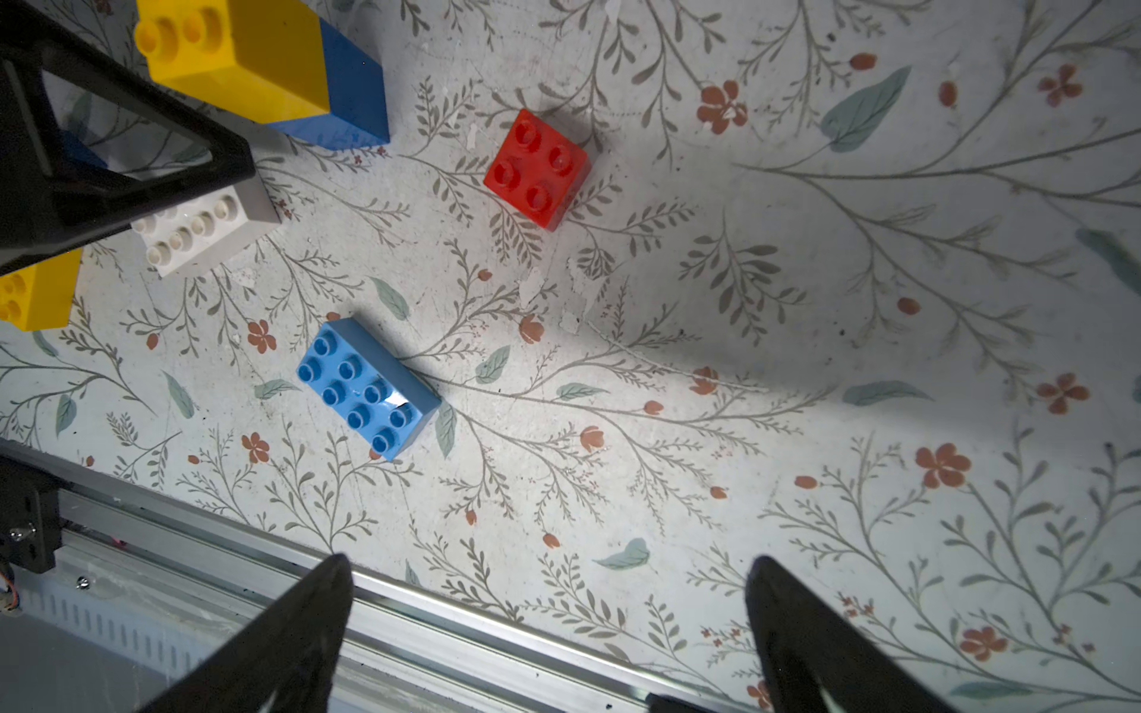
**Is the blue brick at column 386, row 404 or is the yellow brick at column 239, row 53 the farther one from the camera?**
The blue brick.

